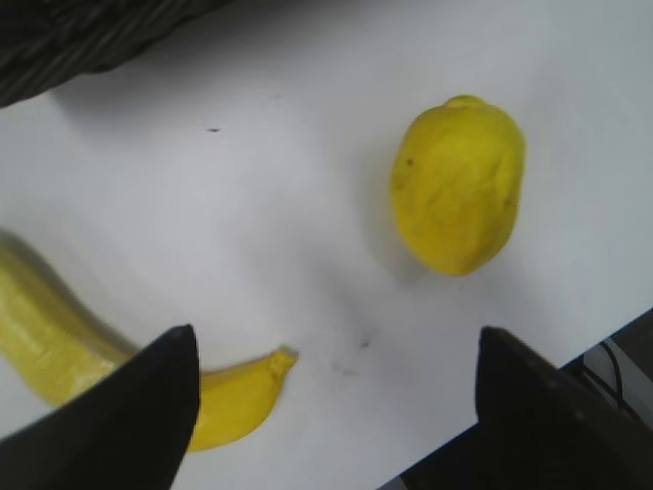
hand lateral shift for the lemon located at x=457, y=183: right 5 cm
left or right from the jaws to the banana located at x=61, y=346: left
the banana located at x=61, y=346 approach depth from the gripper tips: 10 cm
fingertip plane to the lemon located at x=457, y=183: 10 cm
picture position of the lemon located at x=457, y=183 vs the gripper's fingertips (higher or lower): higher
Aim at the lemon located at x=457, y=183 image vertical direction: up
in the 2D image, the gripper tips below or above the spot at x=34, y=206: below
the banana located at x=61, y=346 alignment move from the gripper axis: left 13 cm, down 6 cm
